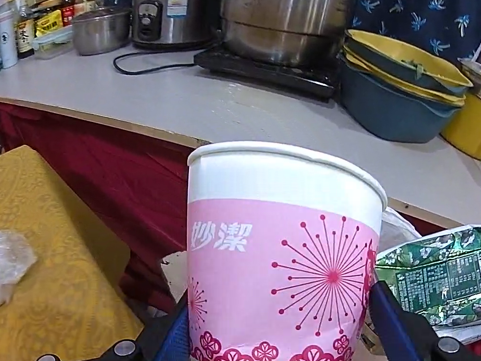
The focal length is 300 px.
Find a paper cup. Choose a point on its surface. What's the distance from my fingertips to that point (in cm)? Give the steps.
Where the fingertips would meet: at (284, 286), depth ≈ 13.1 cm
Paper cup: at (284, 282), depth ≈ 8.9 cm
Forward = object depth - fingertip depth = 8.9 - 13.1 = -4.2 cm
Right of the fingertips ≈ 0.0 cm
Down from the fingertips ≈ -1.2 cm
Total distance = √(forward² + right² + down²) = √((-4.2)² + 0.0² + (-1.2)²) = 4.4 cm
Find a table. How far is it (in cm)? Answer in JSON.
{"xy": [43, 210], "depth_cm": 26.9}
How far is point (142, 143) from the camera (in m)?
0.515
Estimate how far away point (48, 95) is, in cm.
41.2
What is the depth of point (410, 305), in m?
0.145
